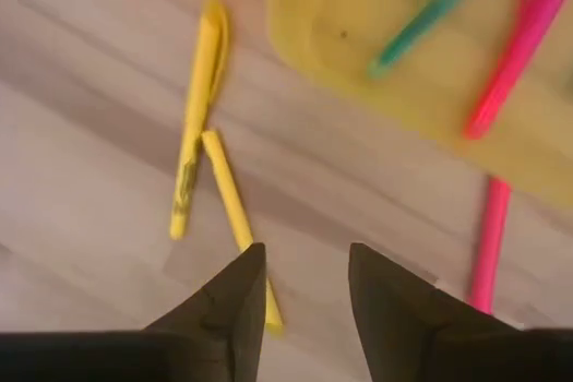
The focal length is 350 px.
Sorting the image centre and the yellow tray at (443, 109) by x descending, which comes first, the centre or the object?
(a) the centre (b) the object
(b)
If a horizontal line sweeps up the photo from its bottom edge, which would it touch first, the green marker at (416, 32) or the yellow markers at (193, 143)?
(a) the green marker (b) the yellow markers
(b)
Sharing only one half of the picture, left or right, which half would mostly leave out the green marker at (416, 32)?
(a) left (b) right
(a)
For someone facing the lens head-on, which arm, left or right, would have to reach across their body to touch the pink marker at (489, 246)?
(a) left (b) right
(b)
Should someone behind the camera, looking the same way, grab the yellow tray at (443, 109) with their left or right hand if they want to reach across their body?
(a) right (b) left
(b)
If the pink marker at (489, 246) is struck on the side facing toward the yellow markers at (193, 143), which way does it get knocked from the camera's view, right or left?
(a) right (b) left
(a)
